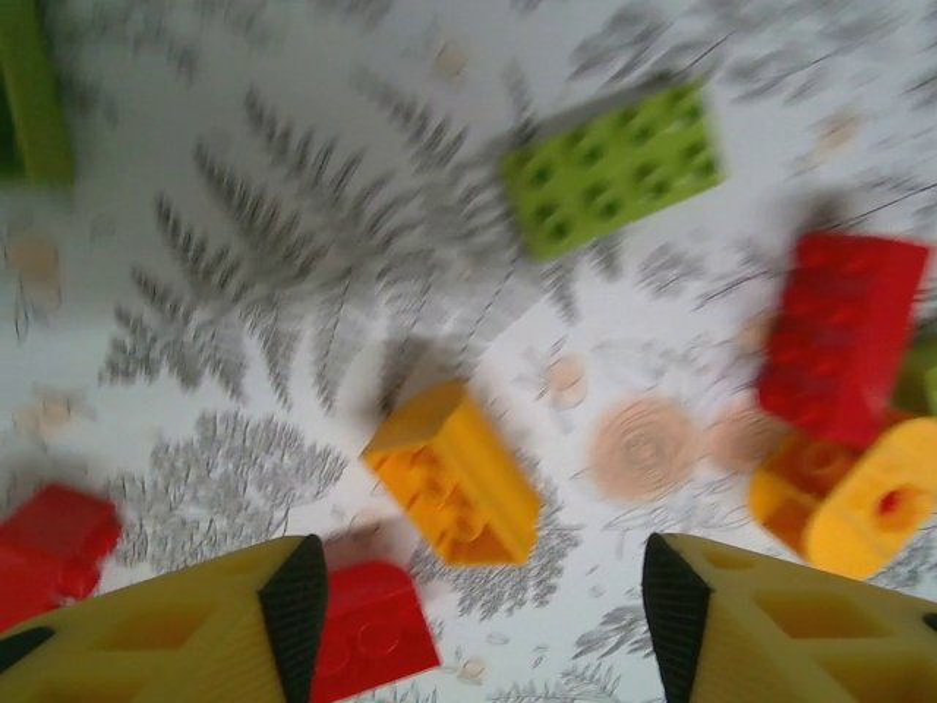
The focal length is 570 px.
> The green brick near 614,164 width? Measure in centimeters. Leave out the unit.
3.2
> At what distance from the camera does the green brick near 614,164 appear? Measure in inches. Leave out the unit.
6.4
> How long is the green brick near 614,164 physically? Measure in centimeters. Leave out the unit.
6.4
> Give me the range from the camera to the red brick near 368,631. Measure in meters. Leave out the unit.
0.171
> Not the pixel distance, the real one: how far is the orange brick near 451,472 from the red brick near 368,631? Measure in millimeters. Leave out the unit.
63
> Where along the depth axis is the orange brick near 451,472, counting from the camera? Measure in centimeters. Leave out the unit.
14.8
